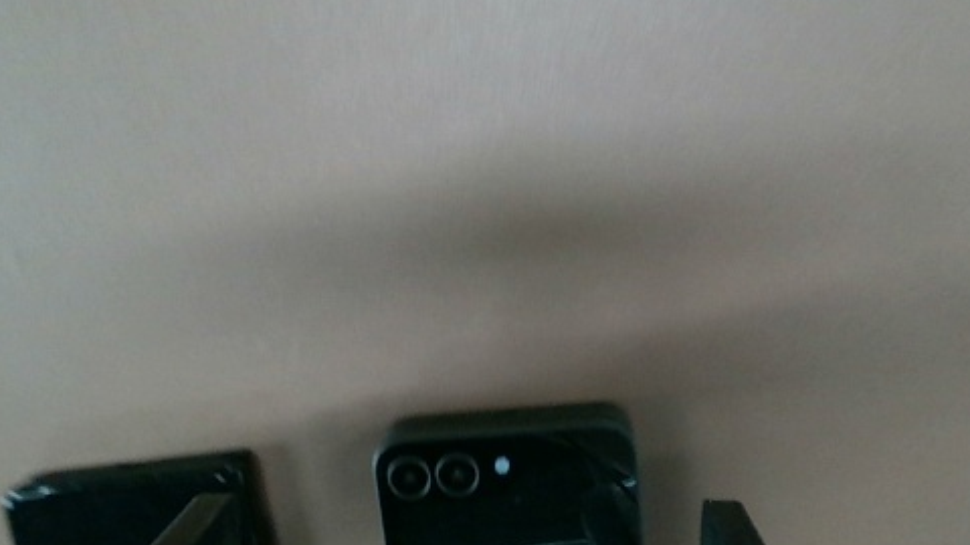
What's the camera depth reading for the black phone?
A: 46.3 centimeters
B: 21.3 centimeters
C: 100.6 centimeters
B
